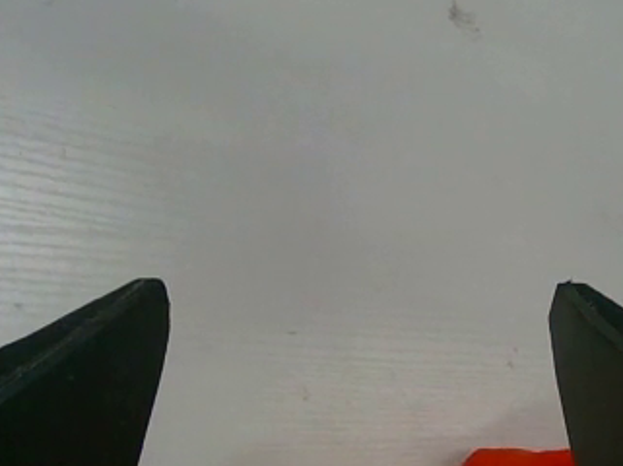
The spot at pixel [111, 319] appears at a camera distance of 12.5 cm.
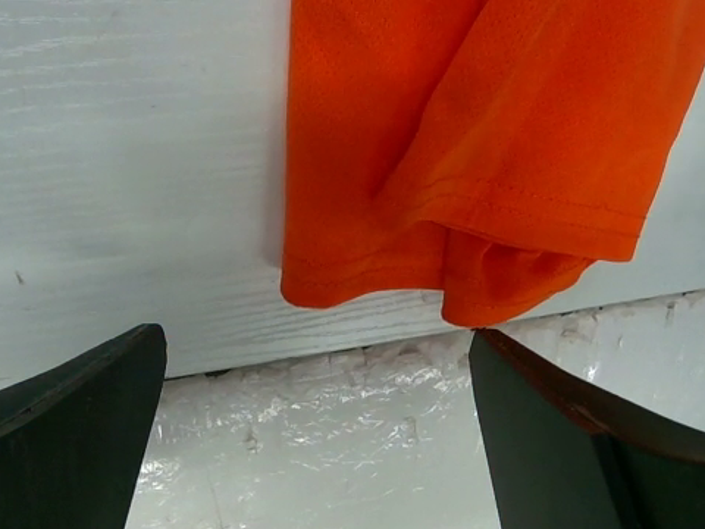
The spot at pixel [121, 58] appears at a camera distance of 13.6 cm.
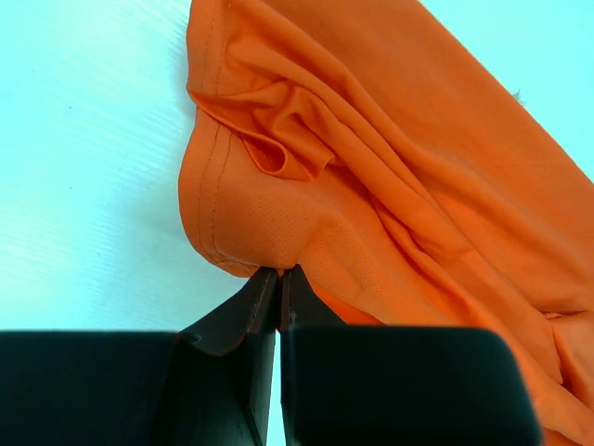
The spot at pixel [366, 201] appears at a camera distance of 25.2 cm.
